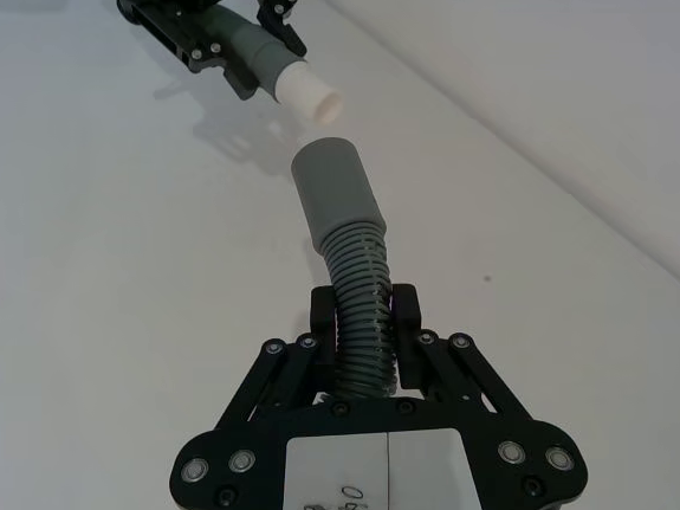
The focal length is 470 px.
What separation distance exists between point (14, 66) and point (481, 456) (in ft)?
1.434

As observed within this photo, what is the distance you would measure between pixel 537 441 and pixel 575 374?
0.222 m

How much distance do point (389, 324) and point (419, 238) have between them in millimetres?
189

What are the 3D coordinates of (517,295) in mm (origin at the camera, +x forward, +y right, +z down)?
(321, 124, 28)

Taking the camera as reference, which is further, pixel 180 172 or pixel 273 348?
pixel 180 172

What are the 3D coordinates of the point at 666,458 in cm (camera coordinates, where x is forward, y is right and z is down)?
(26.4, 18.8, 11.7)

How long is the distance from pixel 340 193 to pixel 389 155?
0.224 meters

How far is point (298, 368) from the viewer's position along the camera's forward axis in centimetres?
13.6

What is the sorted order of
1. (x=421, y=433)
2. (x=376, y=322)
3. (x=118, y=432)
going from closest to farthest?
(x=421, y=433) → (x=376, y=322) → (x=118, y=432)

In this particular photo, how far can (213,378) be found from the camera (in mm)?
253

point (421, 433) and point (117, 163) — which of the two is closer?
point (421, 433)

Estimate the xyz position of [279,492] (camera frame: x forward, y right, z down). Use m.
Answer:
(0.093, -0.012, 0.048)

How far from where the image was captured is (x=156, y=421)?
23.4 centimetres

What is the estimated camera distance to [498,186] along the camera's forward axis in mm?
379

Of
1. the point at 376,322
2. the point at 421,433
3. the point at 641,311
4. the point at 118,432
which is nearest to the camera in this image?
the point at 421,433

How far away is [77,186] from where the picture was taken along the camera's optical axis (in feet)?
1.025

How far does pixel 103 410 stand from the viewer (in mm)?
233

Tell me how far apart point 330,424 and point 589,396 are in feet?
0.790

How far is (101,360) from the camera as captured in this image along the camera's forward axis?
24.9 centimetres

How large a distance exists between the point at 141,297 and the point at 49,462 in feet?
0.304

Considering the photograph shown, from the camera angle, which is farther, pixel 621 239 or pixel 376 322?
pixel 621 239

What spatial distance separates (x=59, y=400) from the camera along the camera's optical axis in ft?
0.767

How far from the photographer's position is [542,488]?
0.306 feet
